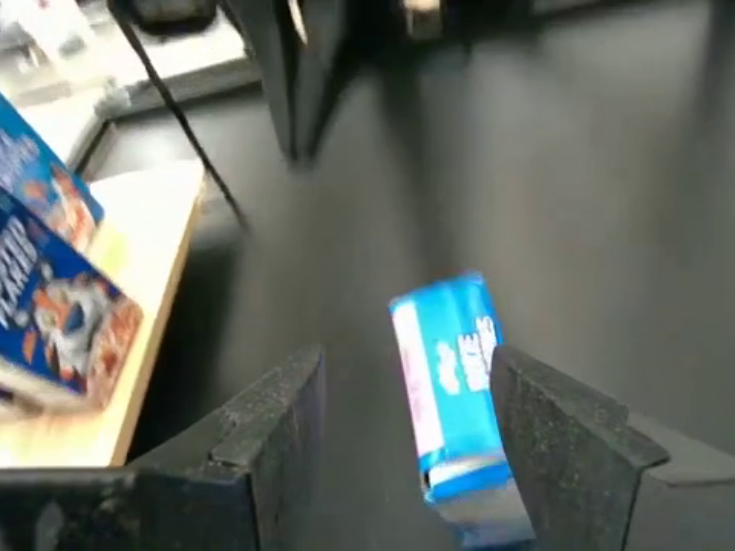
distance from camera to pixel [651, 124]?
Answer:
39.0 cm
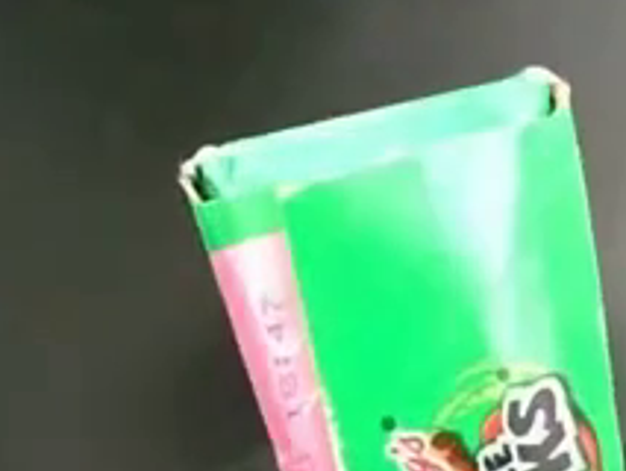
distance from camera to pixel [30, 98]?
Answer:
22.3 cm
